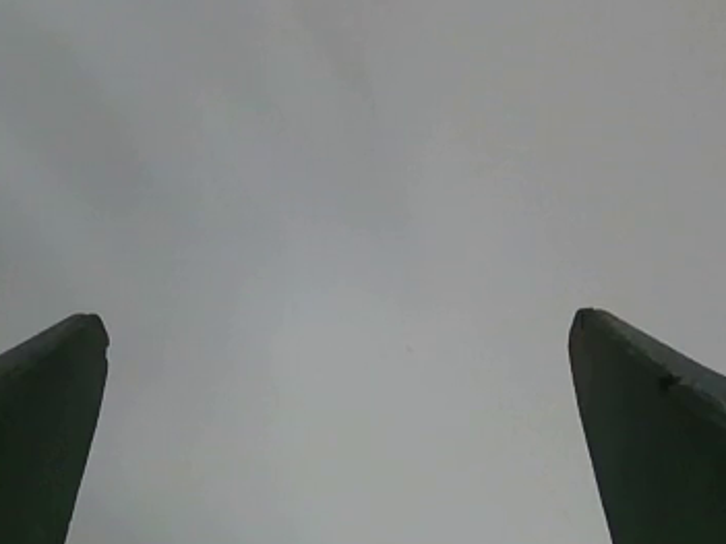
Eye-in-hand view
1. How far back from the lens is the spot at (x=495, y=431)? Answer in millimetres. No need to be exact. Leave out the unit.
299
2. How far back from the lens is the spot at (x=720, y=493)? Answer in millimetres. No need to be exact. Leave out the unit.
93
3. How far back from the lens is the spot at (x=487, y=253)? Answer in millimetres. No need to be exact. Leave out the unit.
274
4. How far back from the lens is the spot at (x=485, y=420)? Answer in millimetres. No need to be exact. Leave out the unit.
297
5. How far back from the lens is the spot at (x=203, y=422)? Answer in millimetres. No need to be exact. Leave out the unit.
281
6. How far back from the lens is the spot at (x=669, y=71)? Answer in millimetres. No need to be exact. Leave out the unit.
262
